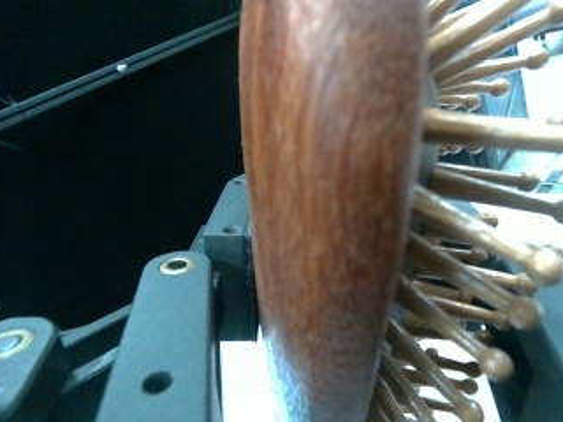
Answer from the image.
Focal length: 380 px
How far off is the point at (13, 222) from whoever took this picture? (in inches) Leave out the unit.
43
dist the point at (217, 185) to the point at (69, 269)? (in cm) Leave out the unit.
52
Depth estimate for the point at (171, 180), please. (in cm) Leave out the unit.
128
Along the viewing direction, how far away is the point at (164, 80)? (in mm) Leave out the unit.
1172
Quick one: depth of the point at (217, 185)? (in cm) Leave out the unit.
136
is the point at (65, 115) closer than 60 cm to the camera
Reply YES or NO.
NO
